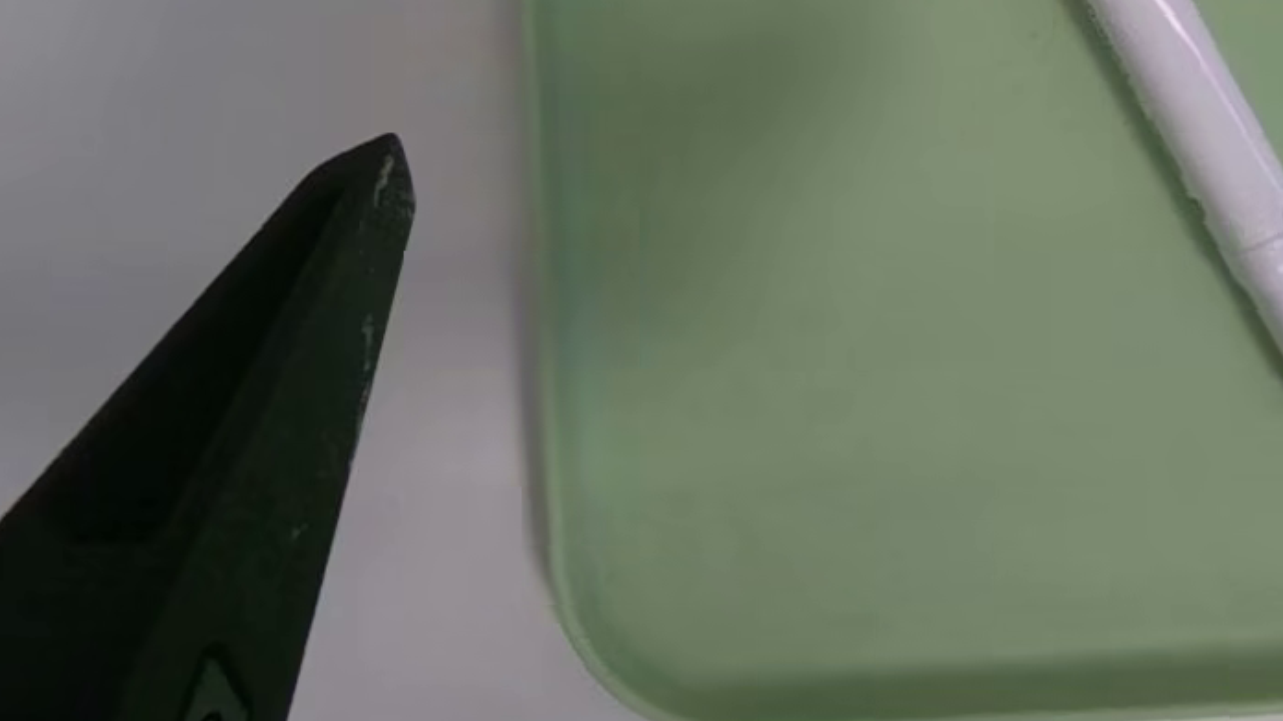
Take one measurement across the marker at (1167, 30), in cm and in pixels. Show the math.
Actual size ≈ 1.7 cm
Edge pixels: (1115, 59), (1199, 13)
Apparent size = √((1199 - 1115)² + (59 - 13)²) = 96 px
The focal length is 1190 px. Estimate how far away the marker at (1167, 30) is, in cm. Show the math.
Depth = focal length · actual size / apparent size = 1190 · 1.7 / 96 = 21.1 cm
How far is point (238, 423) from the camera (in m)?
0.08
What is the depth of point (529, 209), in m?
0.23
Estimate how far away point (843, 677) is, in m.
0.23
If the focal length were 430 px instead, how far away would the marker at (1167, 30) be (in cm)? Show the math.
Depth = focal length · actual size / apparent size = 430 · 1.7 / 96 = 7.6 cm
